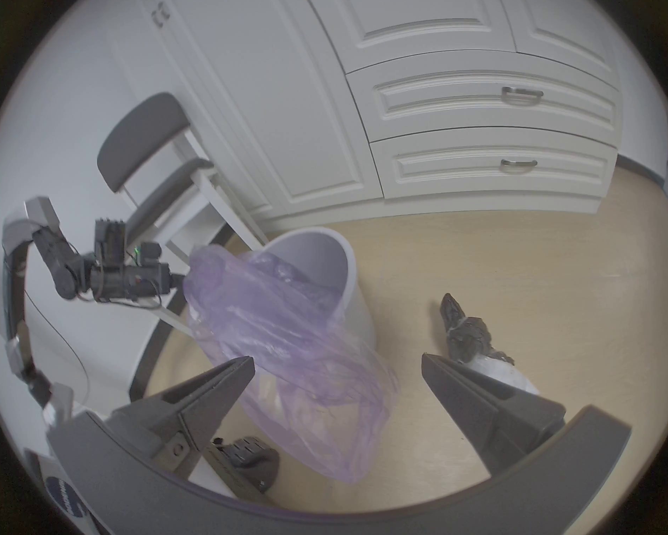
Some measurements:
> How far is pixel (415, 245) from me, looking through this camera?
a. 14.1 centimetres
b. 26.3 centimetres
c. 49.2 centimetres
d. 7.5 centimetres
c
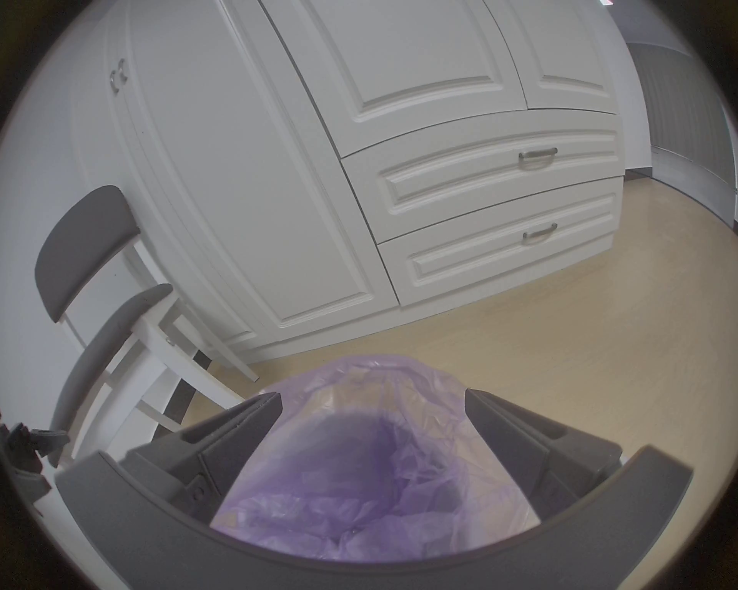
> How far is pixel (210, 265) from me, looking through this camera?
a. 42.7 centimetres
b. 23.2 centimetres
a
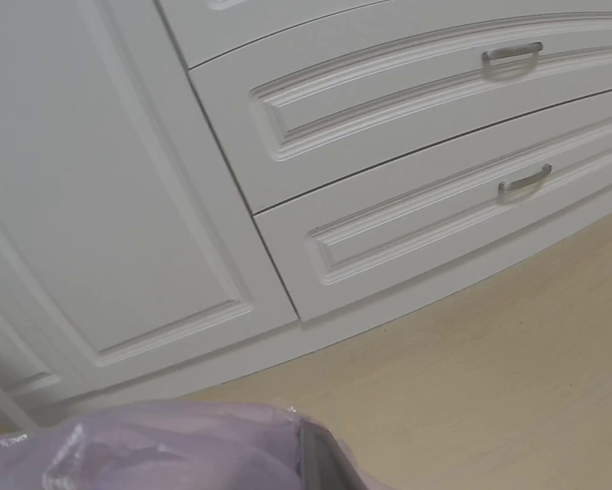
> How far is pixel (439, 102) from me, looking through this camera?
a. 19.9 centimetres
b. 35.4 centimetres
b
